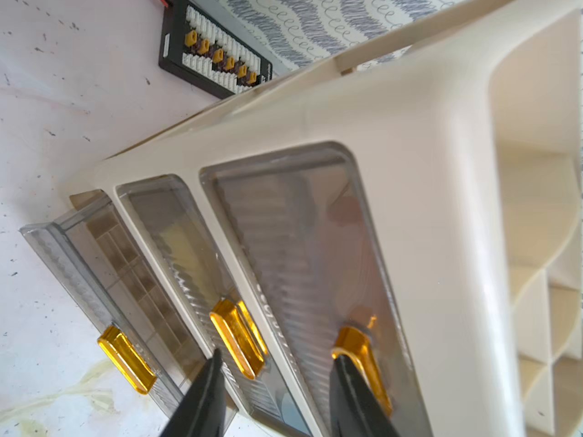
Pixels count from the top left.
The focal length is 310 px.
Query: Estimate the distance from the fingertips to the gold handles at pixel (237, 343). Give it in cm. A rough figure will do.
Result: 7
